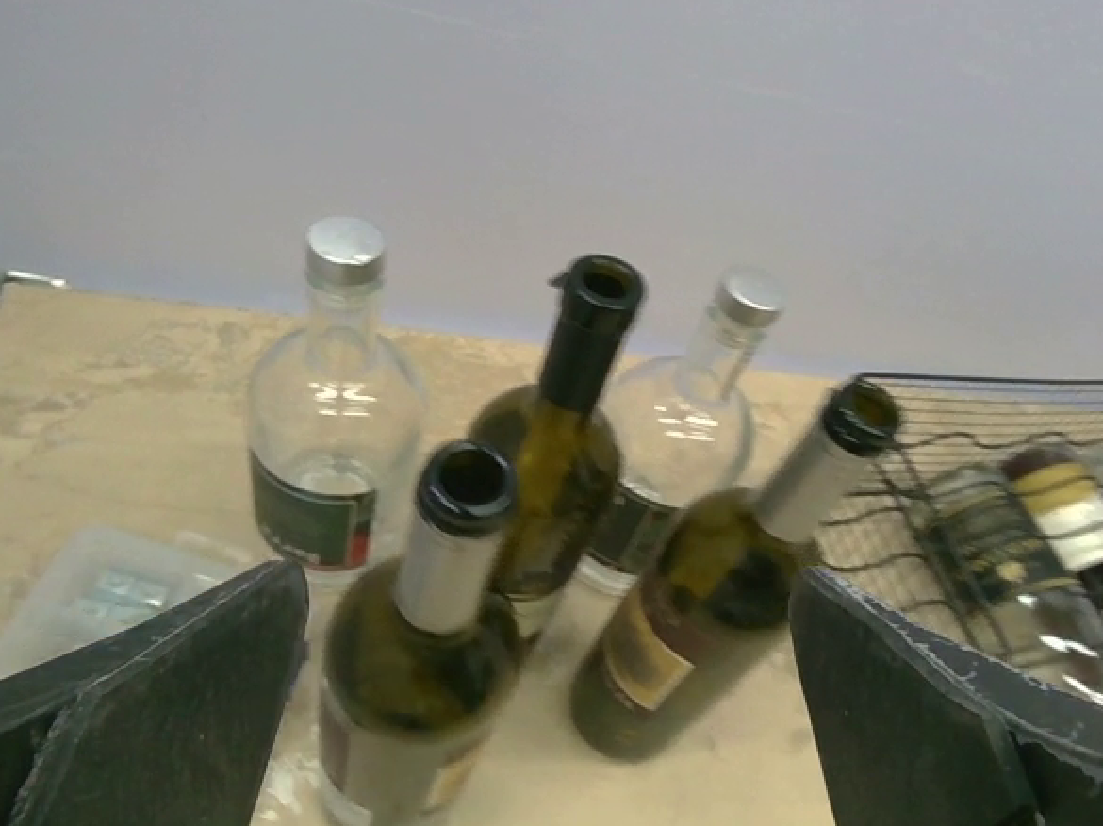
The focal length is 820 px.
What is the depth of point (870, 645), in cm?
10.8
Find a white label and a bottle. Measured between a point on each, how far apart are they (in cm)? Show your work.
White label: at (1085, 545), depth ~ 60.4 cm
Bottle: at (696, 625), depth ~ 35.5 cm
Offset in the image plane ~ 32.5 cm
Depth offset = 60.4 - 35.5 = 24.9 cm
Straight-line distance = sqrt(offset in the image plane**2 + depth offset**2) = sqrt(32.5**2 + 24.9**2) = 40.9 cm
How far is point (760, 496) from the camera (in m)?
0.33
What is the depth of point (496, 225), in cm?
60.2
